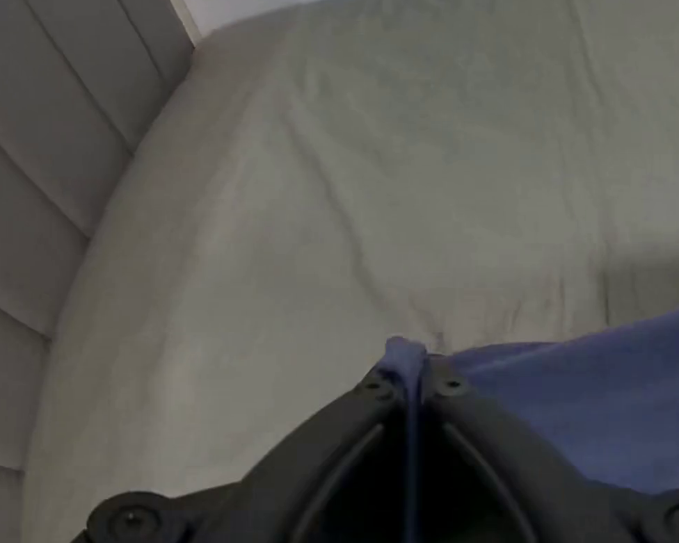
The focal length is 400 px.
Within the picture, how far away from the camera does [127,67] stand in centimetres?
52.5

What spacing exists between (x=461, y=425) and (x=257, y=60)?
2.042 feet

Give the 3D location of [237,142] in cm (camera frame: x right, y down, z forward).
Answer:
(-12.8, -15.2, 45.9)

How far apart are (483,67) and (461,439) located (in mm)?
439

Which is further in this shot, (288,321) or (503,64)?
(503,64)

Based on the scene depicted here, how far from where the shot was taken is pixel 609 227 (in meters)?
0.261

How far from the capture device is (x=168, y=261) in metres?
0.400

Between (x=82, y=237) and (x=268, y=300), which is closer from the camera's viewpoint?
(x=268, y=300)

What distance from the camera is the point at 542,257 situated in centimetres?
27.2

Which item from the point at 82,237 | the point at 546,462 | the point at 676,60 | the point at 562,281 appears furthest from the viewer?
the point at 82,237

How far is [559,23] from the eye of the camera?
39.5cm

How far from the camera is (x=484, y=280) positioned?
0.281 metres

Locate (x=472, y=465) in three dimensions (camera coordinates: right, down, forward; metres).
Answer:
(0.025, 0.040, 0.071)

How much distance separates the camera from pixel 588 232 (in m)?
0.266

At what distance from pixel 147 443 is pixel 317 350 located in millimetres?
179

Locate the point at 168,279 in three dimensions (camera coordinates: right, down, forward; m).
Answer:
(-0.176, 0.013, 0.388)

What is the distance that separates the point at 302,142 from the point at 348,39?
21.9 centimetres

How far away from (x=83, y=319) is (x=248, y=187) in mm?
254

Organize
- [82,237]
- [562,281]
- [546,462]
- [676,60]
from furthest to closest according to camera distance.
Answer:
[82,237] → [676,60] → [562,281] → [546,462]

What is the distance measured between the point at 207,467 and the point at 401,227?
25.2cm

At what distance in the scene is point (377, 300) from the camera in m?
0.302

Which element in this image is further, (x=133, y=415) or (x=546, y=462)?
(x=133, y=415)

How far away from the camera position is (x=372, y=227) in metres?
0.334
